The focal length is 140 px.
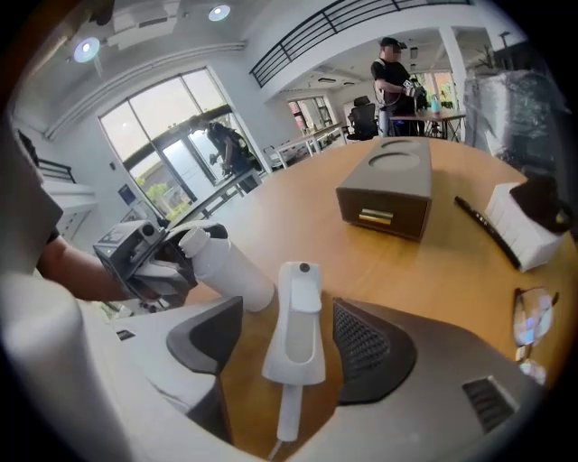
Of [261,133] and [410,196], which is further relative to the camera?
[261,133]

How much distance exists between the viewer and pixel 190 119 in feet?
9.94

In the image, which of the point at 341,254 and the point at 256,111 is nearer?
the point at 341,254

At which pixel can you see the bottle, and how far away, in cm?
(231, 272), 14.5 cm

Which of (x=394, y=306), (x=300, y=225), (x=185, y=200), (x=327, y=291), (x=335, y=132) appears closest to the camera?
(x=394, y=306)

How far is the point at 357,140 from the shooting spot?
2384 millimetres

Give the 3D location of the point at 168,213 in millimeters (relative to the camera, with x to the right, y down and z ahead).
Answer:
(-3569, -521, 3326)

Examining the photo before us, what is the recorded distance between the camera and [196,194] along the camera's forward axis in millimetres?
3824

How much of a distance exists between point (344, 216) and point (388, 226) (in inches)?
2.85

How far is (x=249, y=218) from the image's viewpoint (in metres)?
0.43

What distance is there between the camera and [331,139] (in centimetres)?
617.4

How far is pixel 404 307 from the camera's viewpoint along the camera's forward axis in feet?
0.35

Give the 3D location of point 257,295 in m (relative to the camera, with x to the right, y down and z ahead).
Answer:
(-0.039, 0.087, 0.170)

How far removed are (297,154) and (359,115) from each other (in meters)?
3.01

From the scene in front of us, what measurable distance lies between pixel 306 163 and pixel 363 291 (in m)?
0.67

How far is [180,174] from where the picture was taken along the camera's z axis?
336.1cm

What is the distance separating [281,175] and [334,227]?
53.8cm

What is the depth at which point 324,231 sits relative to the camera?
0.24 m
